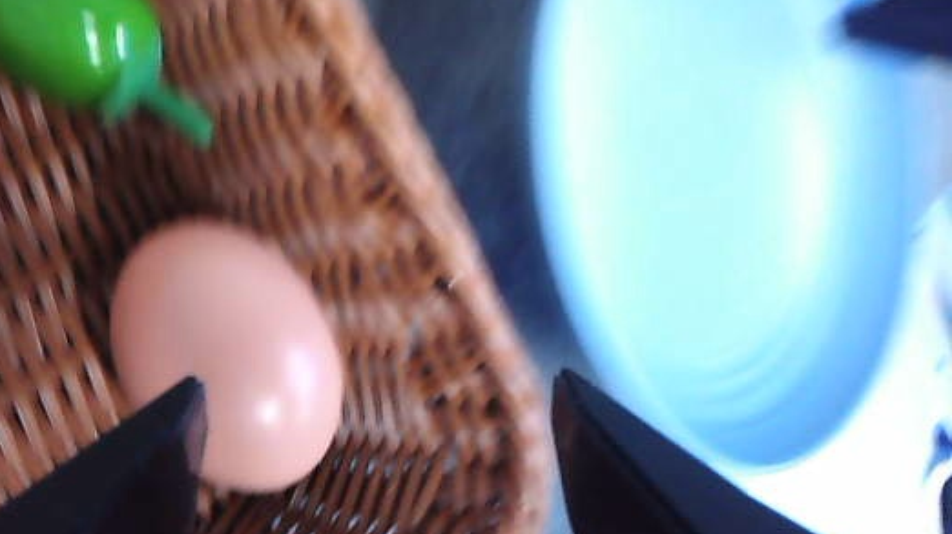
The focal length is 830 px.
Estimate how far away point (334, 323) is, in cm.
19.7
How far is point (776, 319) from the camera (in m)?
0.311
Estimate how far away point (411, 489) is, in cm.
19.2
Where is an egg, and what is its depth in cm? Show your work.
Position in the image: (212, 305)
Endpoints: (132, 255), (325, 448)
Apparent span = √((325 - 132)² + (448 - 255)²) = 273 px
Real span ≈ 5.7 cm
Distance = focal length · real span / apparent span = 830 · 5.7 / 273 = 17.3 cm
